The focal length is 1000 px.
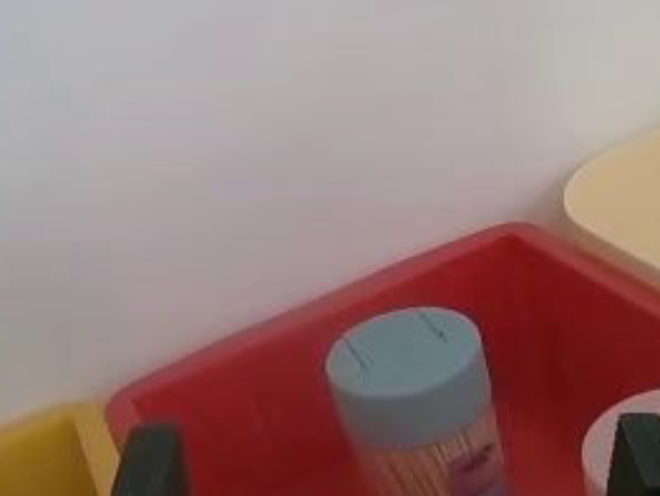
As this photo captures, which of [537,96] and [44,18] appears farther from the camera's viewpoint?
[537,96]

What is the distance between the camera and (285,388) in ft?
1.243

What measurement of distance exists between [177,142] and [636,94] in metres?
0.208

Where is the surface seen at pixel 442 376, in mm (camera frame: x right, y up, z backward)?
(34, -39, -300)

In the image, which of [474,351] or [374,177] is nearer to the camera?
[474,351]

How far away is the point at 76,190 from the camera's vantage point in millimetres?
341

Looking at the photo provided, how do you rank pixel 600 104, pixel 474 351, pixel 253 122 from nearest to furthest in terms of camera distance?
pixel 474 351 → pixel 253 122 → pixel 600 104

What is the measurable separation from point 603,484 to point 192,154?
0.189 m

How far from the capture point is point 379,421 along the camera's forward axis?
30.5 centimetres

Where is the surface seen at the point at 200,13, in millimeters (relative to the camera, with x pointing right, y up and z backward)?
(-43, 78, -347)

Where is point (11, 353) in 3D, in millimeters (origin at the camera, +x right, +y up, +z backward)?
(-109, -37, -342)

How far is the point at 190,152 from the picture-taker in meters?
0.356

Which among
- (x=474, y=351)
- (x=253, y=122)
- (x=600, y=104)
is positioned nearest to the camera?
(x=474, y=351)

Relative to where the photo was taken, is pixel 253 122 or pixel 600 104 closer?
pixel 253 122

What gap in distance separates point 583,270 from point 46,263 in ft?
0.626

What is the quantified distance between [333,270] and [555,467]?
0.115 metres

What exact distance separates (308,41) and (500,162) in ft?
0.329

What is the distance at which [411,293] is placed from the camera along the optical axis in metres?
0.395

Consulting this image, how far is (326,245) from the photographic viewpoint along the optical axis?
38.9 centimetres

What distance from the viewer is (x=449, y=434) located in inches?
11.96

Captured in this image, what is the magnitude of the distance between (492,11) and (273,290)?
0.139 meters

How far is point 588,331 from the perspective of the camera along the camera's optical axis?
0.367m

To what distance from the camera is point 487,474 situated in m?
0.318
